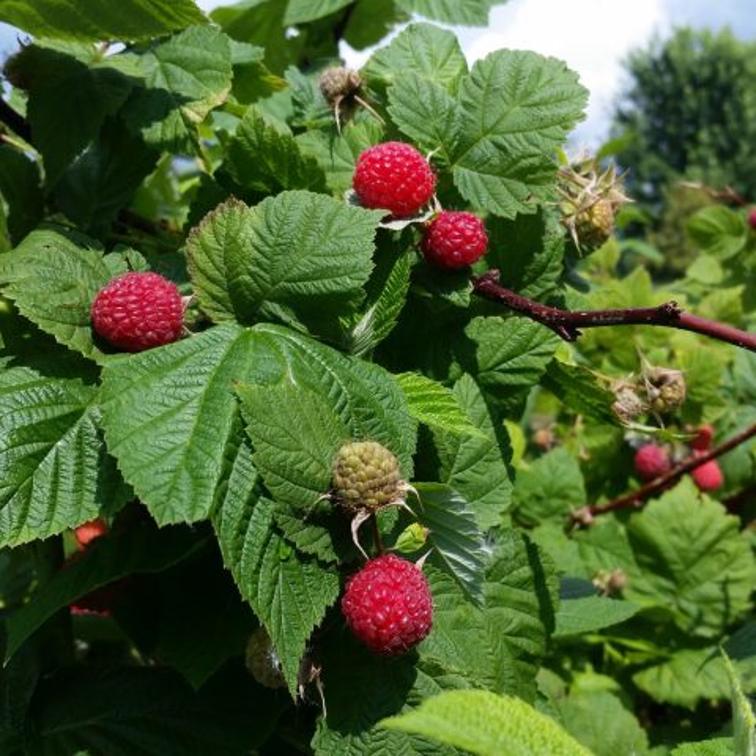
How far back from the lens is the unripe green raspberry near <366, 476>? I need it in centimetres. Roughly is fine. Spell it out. thirty-one centimetres
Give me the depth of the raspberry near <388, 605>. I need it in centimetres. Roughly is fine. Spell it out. thirty-one centimetres
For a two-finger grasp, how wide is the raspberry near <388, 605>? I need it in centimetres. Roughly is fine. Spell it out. two centimetres
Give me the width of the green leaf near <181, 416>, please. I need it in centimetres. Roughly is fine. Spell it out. four centimetres
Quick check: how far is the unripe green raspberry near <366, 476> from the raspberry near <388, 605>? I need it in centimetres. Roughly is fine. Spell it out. three centimetres
